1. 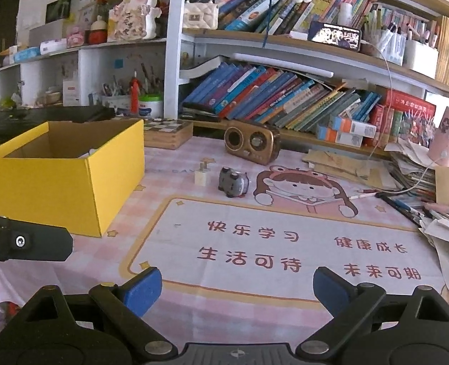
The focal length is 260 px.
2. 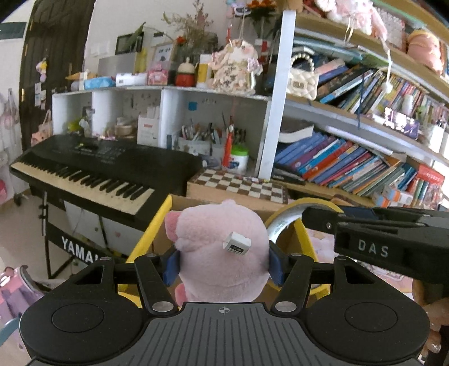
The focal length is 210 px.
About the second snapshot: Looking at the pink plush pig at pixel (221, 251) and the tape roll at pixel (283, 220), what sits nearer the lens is the pink plush pig.
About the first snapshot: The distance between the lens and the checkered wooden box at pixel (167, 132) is 67.0 centimeters.
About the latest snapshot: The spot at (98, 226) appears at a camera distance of 104.6 centimeters.
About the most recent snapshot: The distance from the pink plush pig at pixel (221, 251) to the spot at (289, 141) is 61.7 centimeters.
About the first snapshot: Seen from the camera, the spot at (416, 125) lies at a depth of 67.5 centimeters.
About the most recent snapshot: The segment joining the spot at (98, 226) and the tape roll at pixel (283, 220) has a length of 118.0 centimeters.
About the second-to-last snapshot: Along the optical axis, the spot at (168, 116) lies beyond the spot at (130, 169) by 36.4 centimeters.
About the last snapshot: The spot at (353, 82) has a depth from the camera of 51.9 centimeters.
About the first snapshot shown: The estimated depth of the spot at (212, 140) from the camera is 77.7 centimeters.
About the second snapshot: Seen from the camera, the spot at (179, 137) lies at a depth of 85.4 centimeters.
